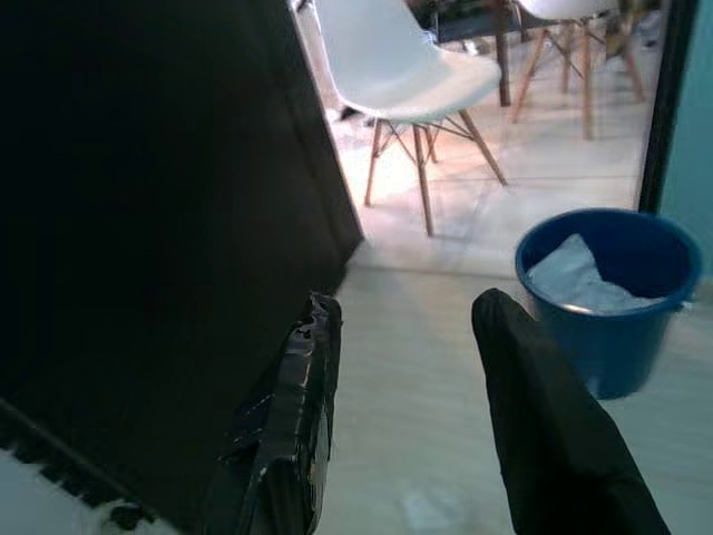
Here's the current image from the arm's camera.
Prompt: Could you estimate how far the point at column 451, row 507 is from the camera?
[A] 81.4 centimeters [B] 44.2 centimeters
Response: A

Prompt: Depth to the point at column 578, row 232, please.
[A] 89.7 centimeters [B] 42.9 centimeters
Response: A

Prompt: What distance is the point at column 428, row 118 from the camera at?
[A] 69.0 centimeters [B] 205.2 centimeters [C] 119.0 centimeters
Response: C

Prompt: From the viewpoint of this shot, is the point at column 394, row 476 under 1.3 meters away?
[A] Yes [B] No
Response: A

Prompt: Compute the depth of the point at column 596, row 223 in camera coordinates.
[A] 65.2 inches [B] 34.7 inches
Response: B

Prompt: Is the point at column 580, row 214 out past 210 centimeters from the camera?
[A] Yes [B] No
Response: B

